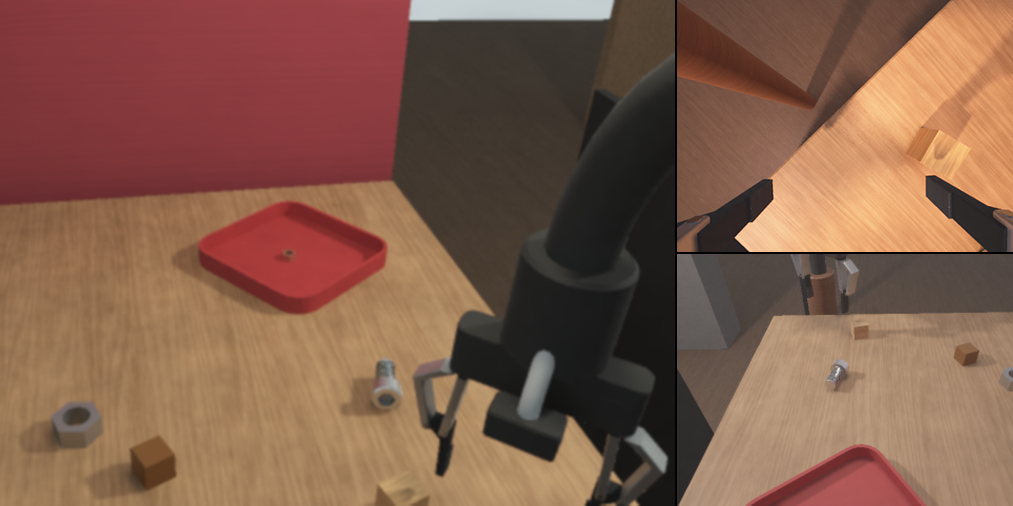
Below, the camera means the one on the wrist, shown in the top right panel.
When you look at this picture and think about how far things are from the camera, which would you say is nearer, pixel (906, 61) or the cube at (938, 151)? Reply in plain English.
Checking pixel (906, 61) against the cube at (938, 151), the one with less depth is the cube at (938, 151).
What distance is pixel (805, 244) from the camera at in cm? Reply in plain English.
Pixel (805, 244) sits 16.1 centimetres from the camera.
How far is pixel (873, 233) from where the picture was taken in cm? Reply in plain English.
Pixel (873, 233) has a depth from the camera of 16.1 centimetres.
I need the actual distance from pixel (831, 191) to pixel (805, 244), not the on-screen one. Answer in cm. Reply in plain English.
In the real scene, pixel (831, 191) and pixel (805, 244) are separated by 6.4 centimetres, point to point.
Of the two, pixel (800, 59) and pixel (831, 191), which one is farther back? Reply in plain English.
Ranking pixel (800, 59) and pixel (831, 191) by depth, the farther comes out as pixel (800, 59).
Which of pixel (868, 116) and pixel (687, 100) is at the front, depth-wise? Reply in plain English.
Checking pixel (868, 116) against pixel (687, 100), the one with less depth is pixel (868, 116).
Distance between the cube at (938, 151) and pixel (687, 100) please
Answer in cm. Reply in plain English.
The distance of the cube at (938, 151) from pixel (687, 100) is about 136.9 centimetres.
